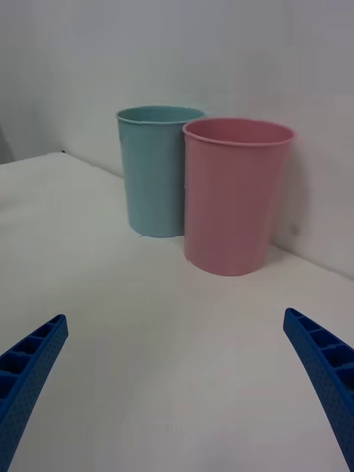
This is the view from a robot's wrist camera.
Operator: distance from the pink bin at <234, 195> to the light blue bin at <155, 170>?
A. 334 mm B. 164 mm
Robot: B.
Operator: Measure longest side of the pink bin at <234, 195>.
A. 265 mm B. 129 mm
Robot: A.
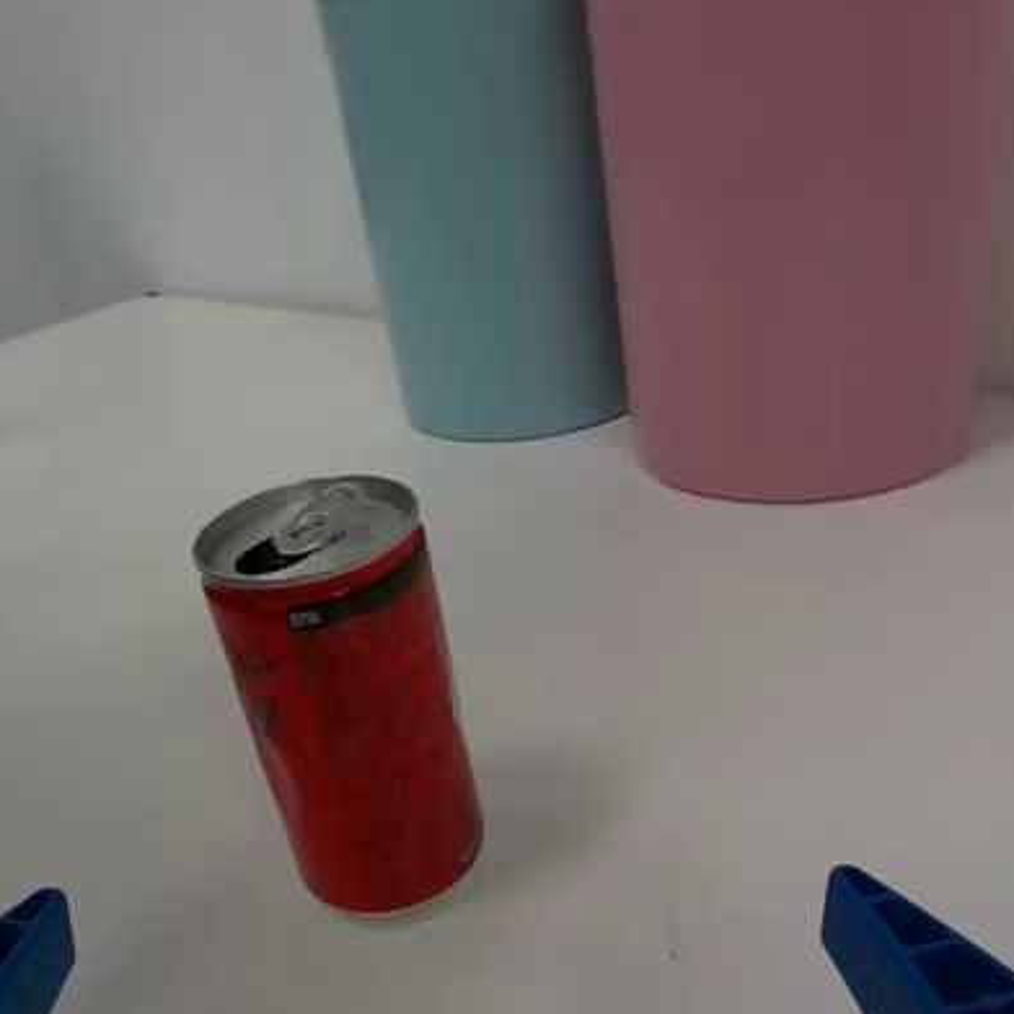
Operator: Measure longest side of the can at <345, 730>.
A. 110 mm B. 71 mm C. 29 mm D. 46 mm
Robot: A.
